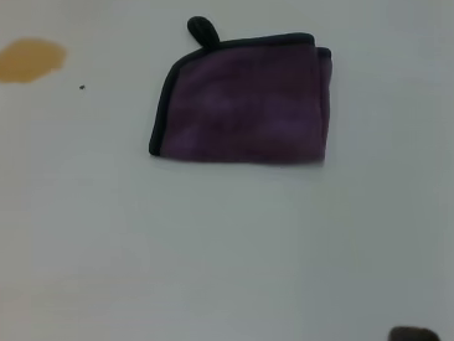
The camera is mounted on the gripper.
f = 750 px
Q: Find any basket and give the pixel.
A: not visible
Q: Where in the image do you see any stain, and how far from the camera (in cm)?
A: 25,60, 61.0 centimeters
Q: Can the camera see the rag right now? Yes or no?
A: yes
